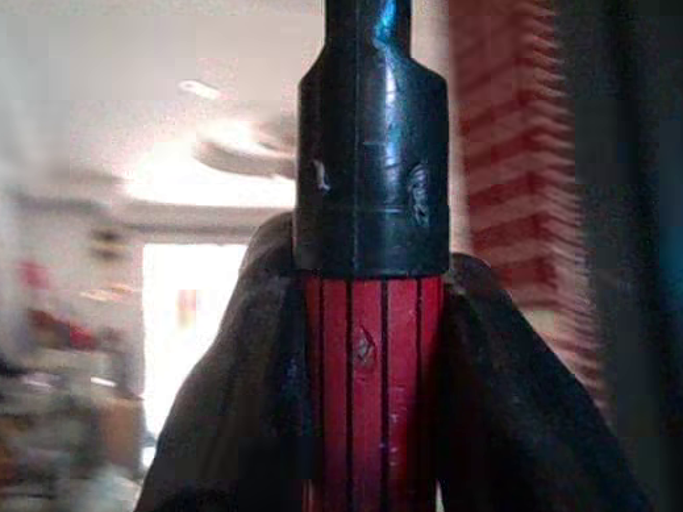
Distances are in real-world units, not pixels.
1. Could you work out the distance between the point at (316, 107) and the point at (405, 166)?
Approximately 14 mm.
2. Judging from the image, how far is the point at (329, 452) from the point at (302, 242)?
It comes to 29 mm.
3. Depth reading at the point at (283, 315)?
The depth is 70 mm.
